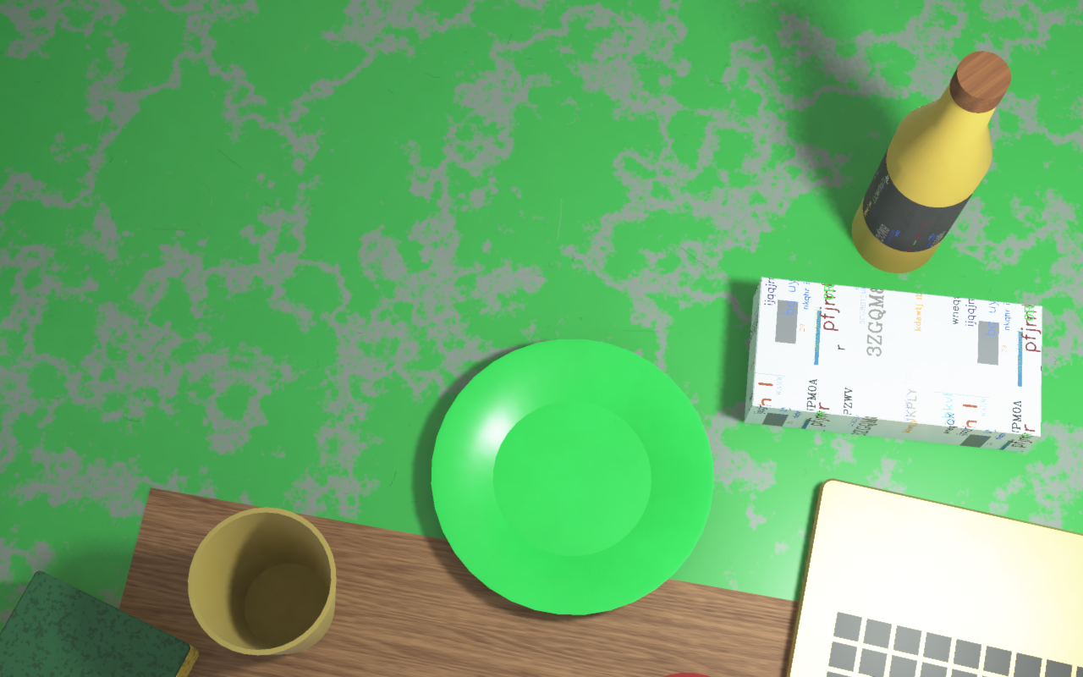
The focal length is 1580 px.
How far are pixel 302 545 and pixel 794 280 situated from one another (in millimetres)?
361

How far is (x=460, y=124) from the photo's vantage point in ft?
3.67

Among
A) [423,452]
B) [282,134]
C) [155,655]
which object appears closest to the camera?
[155,655]

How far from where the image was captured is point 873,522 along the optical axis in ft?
3.34

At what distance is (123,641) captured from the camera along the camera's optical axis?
0.97 m

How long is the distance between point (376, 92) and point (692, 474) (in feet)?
1.17

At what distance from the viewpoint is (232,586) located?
38.70 inches

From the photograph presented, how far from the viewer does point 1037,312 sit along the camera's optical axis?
40.61 inches

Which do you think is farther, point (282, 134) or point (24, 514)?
point (282, 134)

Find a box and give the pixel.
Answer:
(895,365)

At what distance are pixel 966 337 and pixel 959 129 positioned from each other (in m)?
0.17

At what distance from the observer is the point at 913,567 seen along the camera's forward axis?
1009mm

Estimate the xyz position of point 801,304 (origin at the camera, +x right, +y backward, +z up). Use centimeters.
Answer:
(17.0, -103.3, 2.2)

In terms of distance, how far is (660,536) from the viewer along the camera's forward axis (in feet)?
3.33

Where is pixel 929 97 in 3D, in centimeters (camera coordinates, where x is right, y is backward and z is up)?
(27.7, -112.8, 17.2)

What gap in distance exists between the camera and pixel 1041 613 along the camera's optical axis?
1.00 m

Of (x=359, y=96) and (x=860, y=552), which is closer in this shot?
(x=860, y=552)

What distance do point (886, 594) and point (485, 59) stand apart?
18.34 inches

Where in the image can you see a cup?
[263,583]
